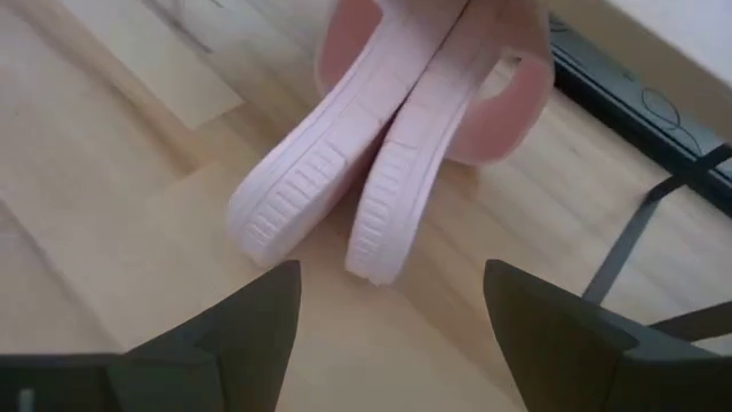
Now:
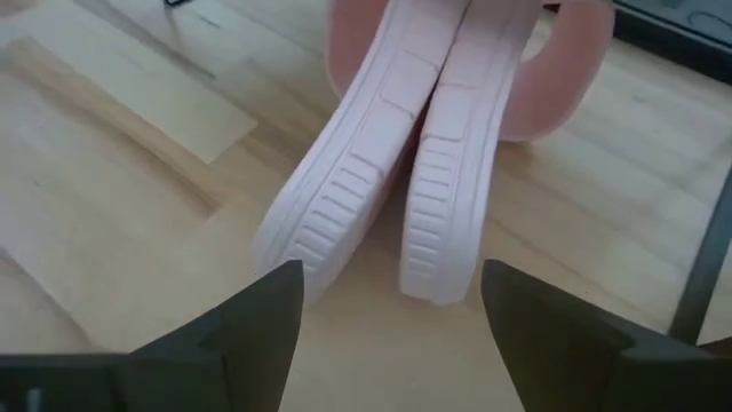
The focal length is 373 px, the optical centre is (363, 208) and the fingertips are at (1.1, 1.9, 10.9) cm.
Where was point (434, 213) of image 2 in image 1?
[384, 202]
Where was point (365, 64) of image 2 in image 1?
[350, 71]
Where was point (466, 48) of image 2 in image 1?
[433, 77]
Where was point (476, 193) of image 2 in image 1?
[419, 192]
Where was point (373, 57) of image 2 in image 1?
[358, 67]
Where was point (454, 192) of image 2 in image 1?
[402, 188]
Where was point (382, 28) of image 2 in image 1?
[370, 44]
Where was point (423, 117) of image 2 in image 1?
[389, 124]
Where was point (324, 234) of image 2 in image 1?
[292, 201]
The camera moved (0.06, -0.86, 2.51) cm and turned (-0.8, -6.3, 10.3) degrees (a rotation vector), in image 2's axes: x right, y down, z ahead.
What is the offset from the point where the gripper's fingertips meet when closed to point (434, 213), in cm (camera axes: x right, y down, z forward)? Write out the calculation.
Match in image 1: (384, 202)
Lens distortion: small
Without the rotation = (384, 202) rotated by (0.8, 6.3, -10.3) degrees = (423, 189)
Shift in y = 189 - 213 = -24 px
Pixels from centre = 189 - 208 = -19 px
Depth = (focal length × move down - pixels from centre × move ahead) / shift = (373 × (-0.86) - (-19) × 2.51) / (-24) = (-320.78 - (-47.69)) / (-24) = -273.09 / (-24) = 11.4 cm
Right of the camera = (x - centre x) × depth / focal length = (434 - 363) × 11.4 / 373 = 2.2 cm
Down from the camera = (y - centre y) × depth / focal length = (213 - 208) × 11.4 / 373 = 0.2 cm
From the fingertips = (right, down, depth) - fingertips = (2.2, 0.2, 11.4) - (1.1, 1.9, 10.9) = (1.1, -1.7, 0.5) cm
Between the fingers? maybe
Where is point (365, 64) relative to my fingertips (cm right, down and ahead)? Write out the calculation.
Match in image 1: (350, 71)
Lens distortion: small
Without the rotation = (350, 71) rotated by (0.8, 6.3, -10.3) degrees = (366, 66)
Shift in y = 66 - 64 = 2 px, too small to triangulate
Estimated depth ≈ 13.0 cm
Right of the camera = (x - centre x) × depth / focal length = (365 - 363) × 13.0 / 373 = 0.1 cm
Down from the camera = (y - centre y) × depth / focal length = (64 - 208) × 13.0 / 373 = -5.0 cm
From the fingertips = (right, down, depth) - fingertips = (0.1, -5.0, 13.0) - (1.1, 1.9, 10.9) = (-1.0, -6.9, 2.1) cm
Between the fingers? no
